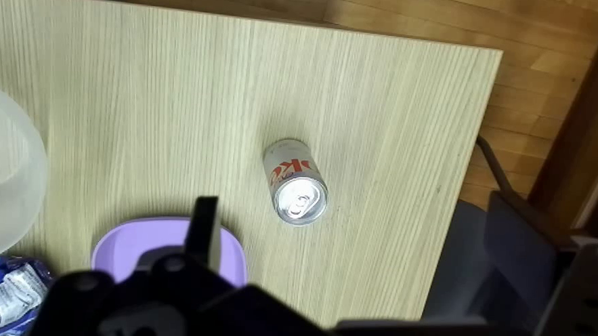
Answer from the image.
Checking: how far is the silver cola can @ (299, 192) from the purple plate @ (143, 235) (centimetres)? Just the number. 22.8
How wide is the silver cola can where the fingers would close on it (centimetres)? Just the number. 5.2
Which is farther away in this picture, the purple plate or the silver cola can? purple plate
